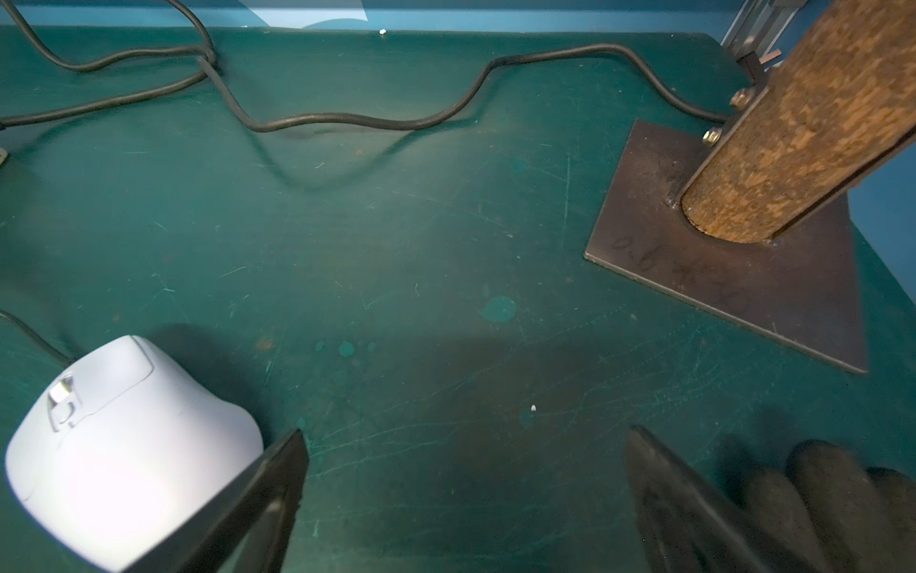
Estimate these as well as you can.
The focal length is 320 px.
- Suppose the image is cut down the middle and the two halves trade places. Would the part of the metal plate at (693,278) then sit in the right-hand half?
= no
- Compared with the spot now at the image centre, does the white mouse at (124,447) slip out of the picture earlier or later when the camera turns left?
= later
- Relative to the white mouse at (124,447), is steering to the left a move toward or away from it?
= toward
